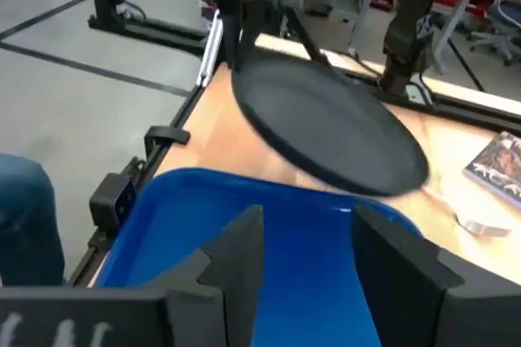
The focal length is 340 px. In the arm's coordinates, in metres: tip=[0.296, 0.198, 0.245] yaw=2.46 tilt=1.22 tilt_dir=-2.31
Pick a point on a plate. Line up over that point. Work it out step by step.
Plate: at (324, 126)
Where the gripper would land: below the image
Offset right in the image ≈ 0.061 m
Offset up in the image ≈ 0.228 m
Image right, in the arm's axes = (cos(yaw), sin(yaw)) = (cos(2.46), sin(2.46)) = (-0.777, 0.630)
Image up, in the arm's axes = (-sin(yaw), cos(yaw)) = (-0.630, -0.777)
Move = offset right · image right + offset up · image up = 0.061 · (-0.777, 0.630) + 0.228 · (-0.630, -0.777) = (-0.191, -0.139) m
Target = tip + move = (0.296, 0.198) + (-0.191, -0.139) = (0.105, 0.059) m
Distance to move = √((-0.191)² + (-0.139)²) = 0.236 m
Lined up before the move (within 0.02 m)? 0.236 ≥ 0.02, so no
